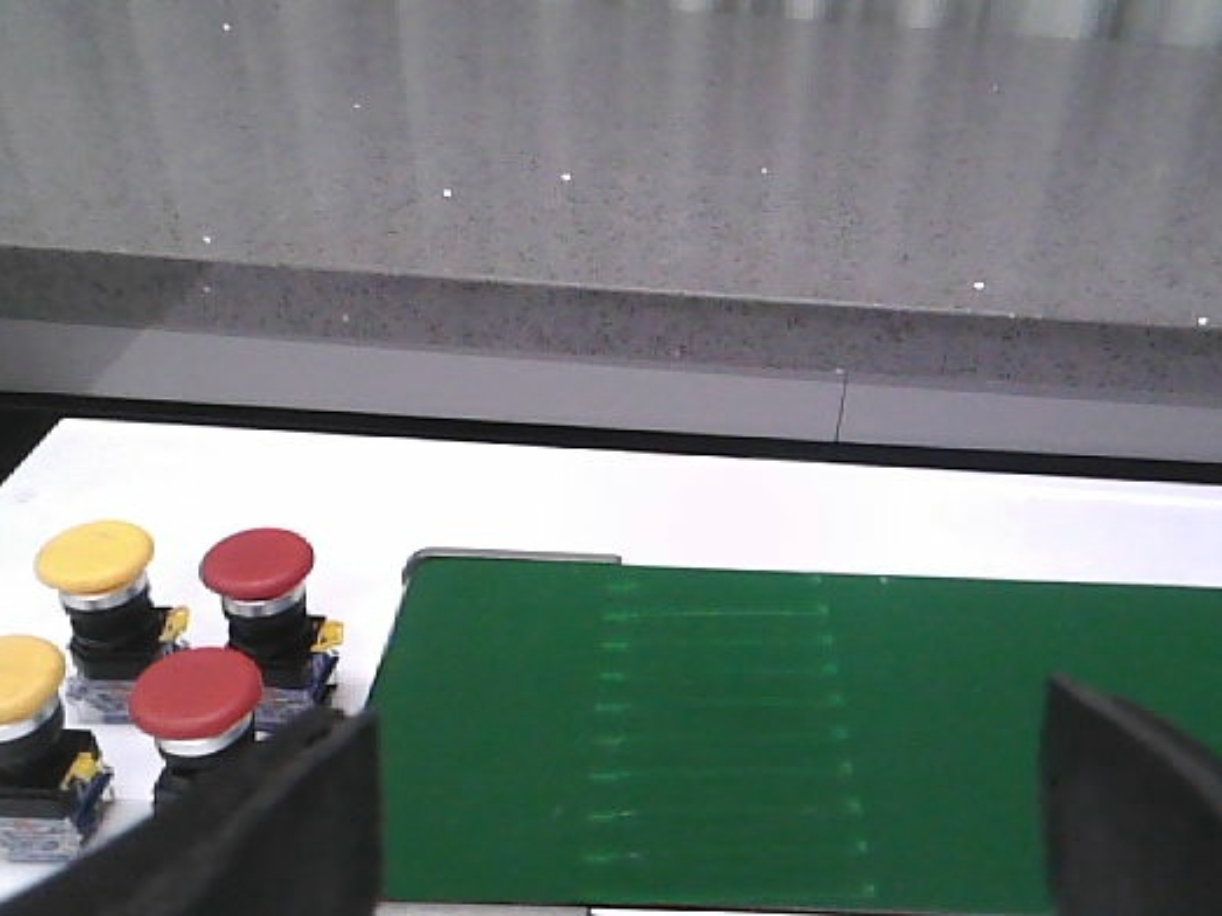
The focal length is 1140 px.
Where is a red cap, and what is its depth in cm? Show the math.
Position in the image: (255, 561)
Edge pixels: (202, 564), (311, 564)
Size in pixels = 311 - 202 = 109 px
Actual size ≈ 3.8 cm
Distance = focal length × actual size / size in pixels = 1140 × 3.8 / 109 = 39.7 cm
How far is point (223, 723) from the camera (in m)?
0.35
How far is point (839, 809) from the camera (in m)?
0.34
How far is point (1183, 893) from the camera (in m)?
0.09
